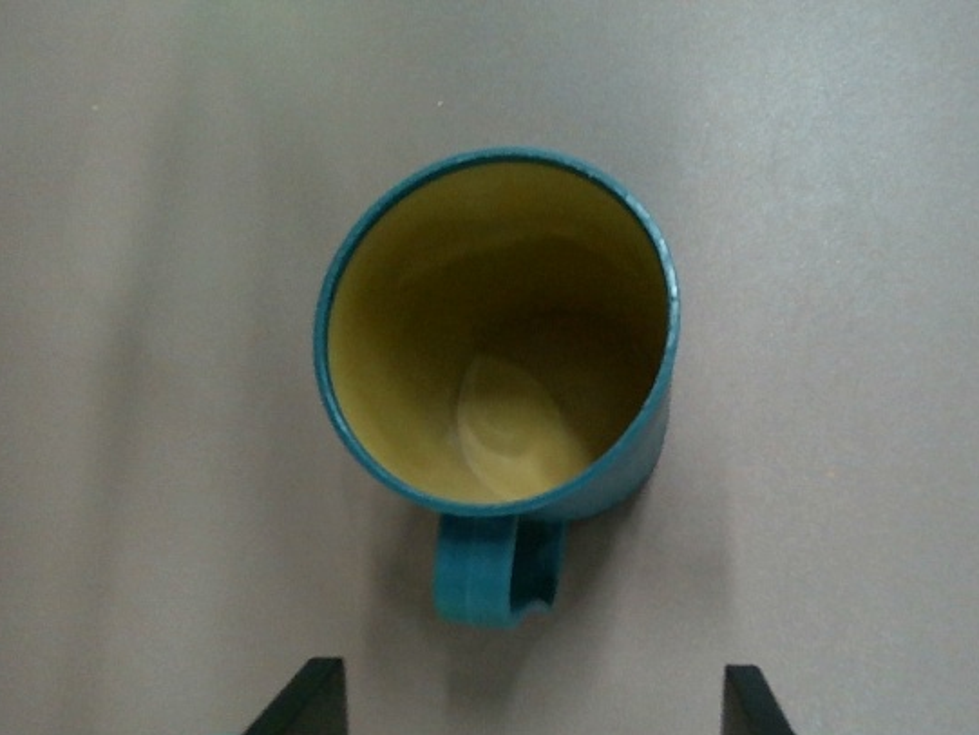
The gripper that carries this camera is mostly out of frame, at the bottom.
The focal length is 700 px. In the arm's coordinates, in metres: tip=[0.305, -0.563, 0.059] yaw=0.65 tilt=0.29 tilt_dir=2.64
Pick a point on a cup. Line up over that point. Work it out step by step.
Cup: at (494, 343)
Where the gripper would land: (574, 667)
Error right in the image ≈ -0.025 m
Error up in the image ≈ 0.112 m
Image right, in the arm's axes = (cos(yaw), sin(yaw)) = (cos(0.65), sin(0.65)) = (0.796, 0.605)
Image up, in the arm's axes = (-sin(yaw), cos(yaw)) = (-0.605, 0.796)
Move = error right × image right + error up × image up = -0.025 × (0.796, 0.605) + 0.112 × (-0.605, 0.796) = (-0.088, 0.074) m
Target = tip + move = (0.305, -0.563) + (-0.088, 0.074) = (0.217, -0.489) m
Length of the move = √((-0.088)² + 0.074²) = 0.115 m
Lined up before moving (within 0.02 m)? 0.115 ≥ 0.02, so no
